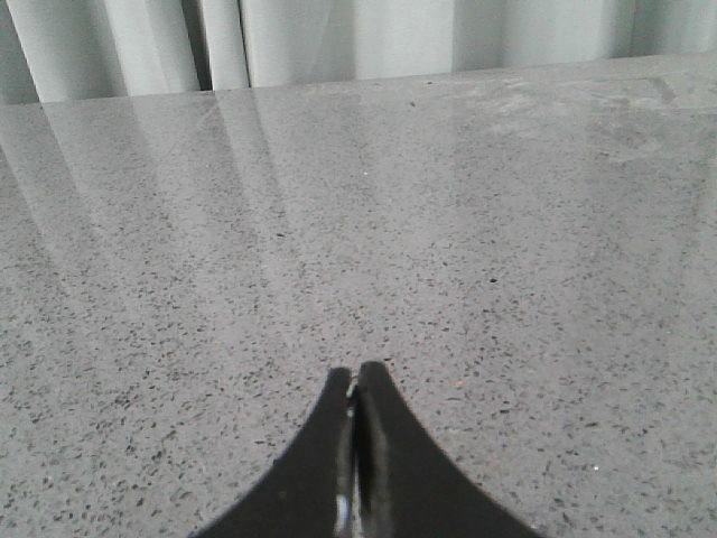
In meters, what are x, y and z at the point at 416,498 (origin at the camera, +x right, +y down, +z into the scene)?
(0.008, 0.030, 0.068)

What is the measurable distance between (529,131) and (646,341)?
253mm

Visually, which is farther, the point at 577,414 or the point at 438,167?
the point at 438,167

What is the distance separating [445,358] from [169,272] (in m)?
0.158

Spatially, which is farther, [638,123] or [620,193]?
[638,123]

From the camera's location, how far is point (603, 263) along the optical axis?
0.873ft

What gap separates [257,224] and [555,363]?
7.64 inches

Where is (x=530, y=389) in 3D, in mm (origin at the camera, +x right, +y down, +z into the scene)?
(64, 49, 202)

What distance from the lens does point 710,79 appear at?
51.0 centimetres

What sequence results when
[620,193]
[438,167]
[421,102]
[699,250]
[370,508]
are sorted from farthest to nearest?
1. [421,102]
2. [438,167]
3. [620,193]
4. [699,250]
5. [370,508]

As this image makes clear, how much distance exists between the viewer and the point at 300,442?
0.083 m

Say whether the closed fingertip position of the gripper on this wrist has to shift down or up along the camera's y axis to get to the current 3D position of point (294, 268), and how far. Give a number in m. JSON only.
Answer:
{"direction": "up", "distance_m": 0.025}

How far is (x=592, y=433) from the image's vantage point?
183mm

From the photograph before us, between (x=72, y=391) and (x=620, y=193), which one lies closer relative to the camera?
(x=72, y=391)

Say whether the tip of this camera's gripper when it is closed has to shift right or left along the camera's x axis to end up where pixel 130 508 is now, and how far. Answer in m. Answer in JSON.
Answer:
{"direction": "left", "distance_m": 0.073}

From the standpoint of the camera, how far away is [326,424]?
3.45 inches

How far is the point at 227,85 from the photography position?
63.6 centimetres

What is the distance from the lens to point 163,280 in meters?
0.289

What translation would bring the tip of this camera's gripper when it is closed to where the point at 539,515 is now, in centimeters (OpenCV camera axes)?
(5.0, 4.3, 4.4)

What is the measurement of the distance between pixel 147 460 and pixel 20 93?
654mm

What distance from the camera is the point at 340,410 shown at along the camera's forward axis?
92 millimetres

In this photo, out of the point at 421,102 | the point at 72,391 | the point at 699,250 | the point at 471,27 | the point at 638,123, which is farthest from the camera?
the point at 471,27

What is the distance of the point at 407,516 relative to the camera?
0.064 m

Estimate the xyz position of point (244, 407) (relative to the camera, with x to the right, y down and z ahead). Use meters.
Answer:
(-0.041, 0.056, 0.206)

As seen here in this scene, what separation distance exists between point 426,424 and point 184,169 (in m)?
0.311

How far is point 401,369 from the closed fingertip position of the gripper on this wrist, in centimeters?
10.2

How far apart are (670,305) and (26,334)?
28.8 cm
